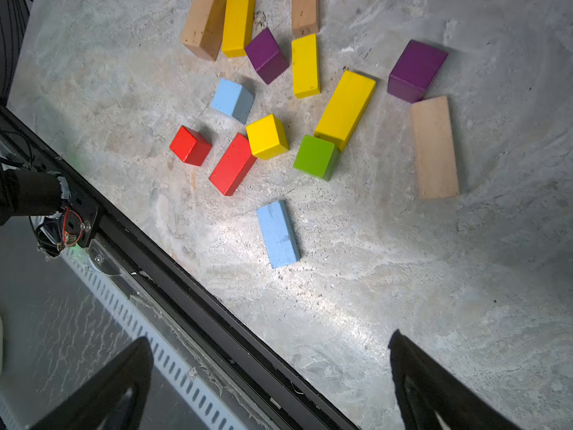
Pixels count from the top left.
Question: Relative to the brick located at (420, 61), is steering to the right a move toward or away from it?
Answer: toward

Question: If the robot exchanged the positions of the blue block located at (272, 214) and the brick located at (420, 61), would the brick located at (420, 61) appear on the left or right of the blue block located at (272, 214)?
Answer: left

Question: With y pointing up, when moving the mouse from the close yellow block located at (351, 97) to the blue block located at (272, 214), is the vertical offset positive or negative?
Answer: negative

